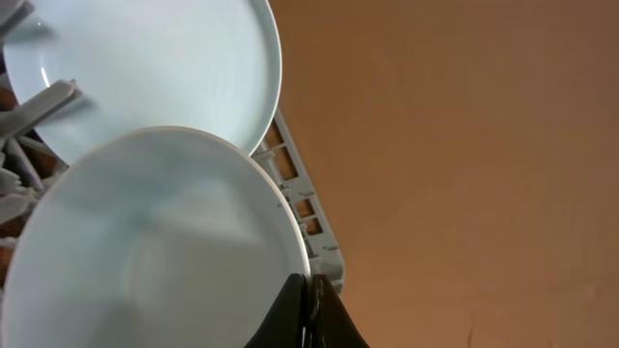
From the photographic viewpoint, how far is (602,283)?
1.346 feet

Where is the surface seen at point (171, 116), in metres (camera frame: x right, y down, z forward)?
(-0.102, -0.043, 0.236)

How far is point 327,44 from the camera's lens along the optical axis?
395mm

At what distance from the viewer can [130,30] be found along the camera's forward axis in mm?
223

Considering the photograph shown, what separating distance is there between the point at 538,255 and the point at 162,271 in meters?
0.469

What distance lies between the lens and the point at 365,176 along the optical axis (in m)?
0.440

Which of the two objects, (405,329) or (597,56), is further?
(405,329)

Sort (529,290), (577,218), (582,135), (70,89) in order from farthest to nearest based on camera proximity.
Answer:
(529,290) → (577,218) → (582,135) → (70,89)

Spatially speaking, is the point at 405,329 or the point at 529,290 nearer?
the point at 529,290

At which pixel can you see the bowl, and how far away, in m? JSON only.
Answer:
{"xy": [145, 261], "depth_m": 0.148}

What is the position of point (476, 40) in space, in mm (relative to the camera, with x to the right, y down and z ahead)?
(192, -151, 352)

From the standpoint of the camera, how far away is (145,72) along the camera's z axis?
0.756 feet

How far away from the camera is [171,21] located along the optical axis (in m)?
0.222

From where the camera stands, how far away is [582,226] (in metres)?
0.391

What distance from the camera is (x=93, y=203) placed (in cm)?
13.2

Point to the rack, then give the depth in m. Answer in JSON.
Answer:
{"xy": [309, 227], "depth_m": 0.484}

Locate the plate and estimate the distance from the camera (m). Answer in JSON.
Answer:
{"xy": [145, 67], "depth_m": 0.230}

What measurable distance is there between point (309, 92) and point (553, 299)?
0.443 meters

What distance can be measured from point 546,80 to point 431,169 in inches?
6.21

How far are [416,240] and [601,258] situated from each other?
8.90 inches
